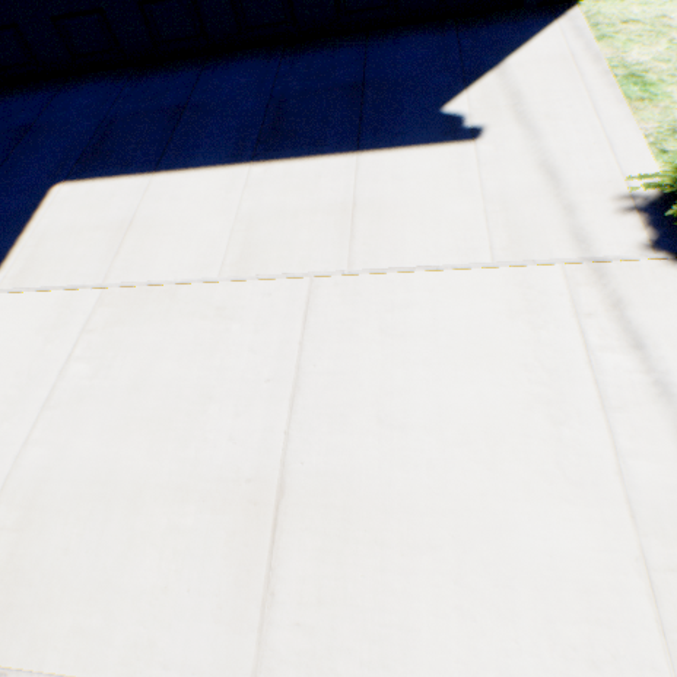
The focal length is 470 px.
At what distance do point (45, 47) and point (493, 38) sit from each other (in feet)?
22.6

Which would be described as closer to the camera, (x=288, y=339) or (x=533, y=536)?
(x=533, y=536)

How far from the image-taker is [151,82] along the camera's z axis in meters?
7.44

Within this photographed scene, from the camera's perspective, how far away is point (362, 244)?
452cm

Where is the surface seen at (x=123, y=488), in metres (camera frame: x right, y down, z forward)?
(-1.53, 1.07, 3.17)

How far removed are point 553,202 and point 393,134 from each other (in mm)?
2022

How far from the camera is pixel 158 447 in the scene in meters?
3.35

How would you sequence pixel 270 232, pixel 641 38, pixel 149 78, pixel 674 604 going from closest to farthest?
pixel 674 604, pixel 270 232, pixel 641 38, pixel 149 78

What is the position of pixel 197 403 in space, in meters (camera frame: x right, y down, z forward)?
(-1.11, 0.52, 3.57)

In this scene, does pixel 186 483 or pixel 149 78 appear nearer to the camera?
pixel 186 483

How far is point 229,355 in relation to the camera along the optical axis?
385 cm

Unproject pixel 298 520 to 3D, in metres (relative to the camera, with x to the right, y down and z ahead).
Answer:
(-0.26, 1.18, 2.91)

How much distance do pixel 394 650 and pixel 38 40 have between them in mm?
9726

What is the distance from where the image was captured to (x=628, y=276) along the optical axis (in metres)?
3.87

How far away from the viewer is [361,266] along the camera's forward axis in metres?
4.35

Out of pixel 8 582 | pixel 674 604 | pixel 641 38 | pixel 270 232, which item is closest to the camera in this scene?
pixel 674 604

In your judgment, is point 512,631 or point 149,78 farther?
point 149,78

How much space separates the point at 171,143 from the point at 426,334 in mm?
4526

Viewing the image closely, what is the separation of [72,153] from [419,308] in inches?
215

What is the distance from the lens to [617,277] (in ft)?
12.7

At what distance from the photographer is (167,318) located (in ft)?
13.9

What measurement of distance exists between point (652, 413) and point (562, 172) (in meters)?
2.67

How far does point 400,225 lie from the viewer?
4614mm
